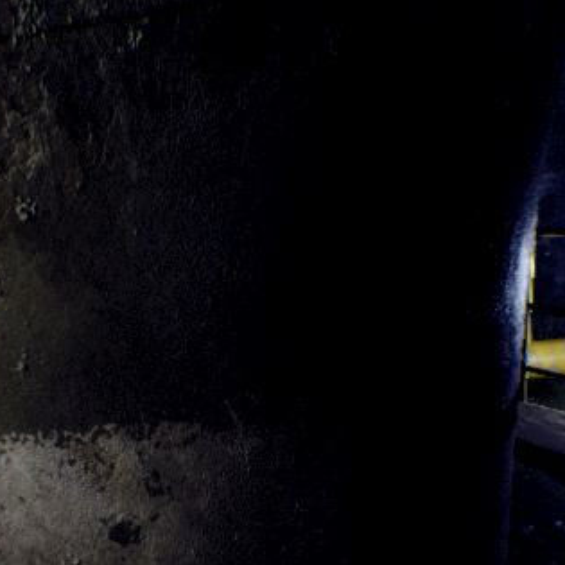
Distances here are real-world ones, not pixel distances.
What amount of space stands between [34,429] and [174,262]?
610 mm

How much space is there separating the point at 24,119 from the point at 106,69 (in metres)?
0.20

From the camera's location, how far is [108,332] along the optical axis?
1.39m

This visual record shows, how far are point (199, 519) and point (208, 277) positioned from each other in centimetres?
71

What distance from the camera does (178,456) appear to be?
150 centimetres

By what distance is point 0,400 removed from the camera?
142 cm

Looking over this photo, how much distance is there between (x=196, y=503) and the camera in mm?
1533

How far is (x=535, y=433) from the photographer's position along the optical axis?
12.8 feet

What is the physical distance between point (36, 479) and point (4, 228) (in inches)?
27.8

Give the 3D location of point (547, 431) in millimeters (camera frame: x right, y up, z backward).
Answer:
(1716, -1019, -3917)

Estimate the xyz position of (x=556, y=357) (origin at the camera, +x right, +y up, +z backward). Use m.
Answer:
(2.78, -0.86, -6.32)

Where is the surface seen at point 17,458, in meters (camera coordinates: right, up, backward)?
(-0.75, -0.49, -1.47)

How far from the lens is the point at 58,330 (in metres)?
1.38

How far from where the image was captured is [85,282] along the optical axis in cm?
135

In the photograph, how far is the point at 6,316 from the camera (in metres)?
1.37

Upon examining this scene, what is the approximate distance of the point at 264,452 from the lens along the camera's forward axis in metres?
1.52

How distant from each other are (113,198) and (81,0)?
365 millimetres
